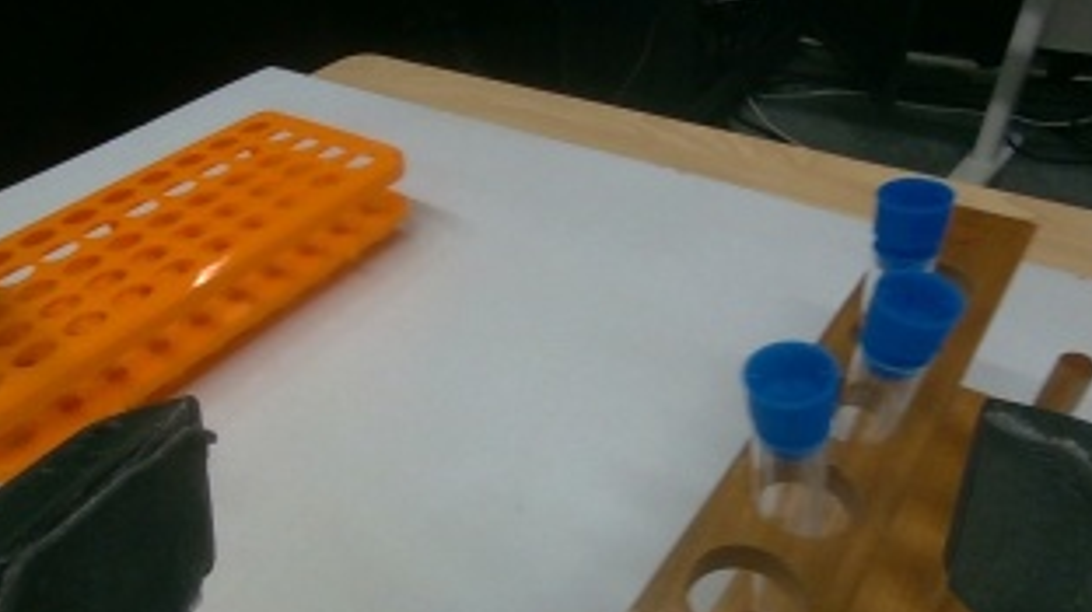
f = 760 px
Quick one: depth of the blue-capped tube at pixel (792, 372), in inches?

5.5 inches or so.

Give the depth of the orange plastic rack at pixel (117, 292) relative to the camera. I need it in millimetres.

Depth: 326 millimetres.

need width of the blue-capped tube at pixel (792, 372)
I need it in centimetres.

Roughly 1.3 centimetres.

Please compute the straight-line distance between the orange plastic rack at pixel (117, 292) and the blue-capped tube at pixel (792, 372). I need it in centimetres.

Somewhere around 29.0 centimetres.

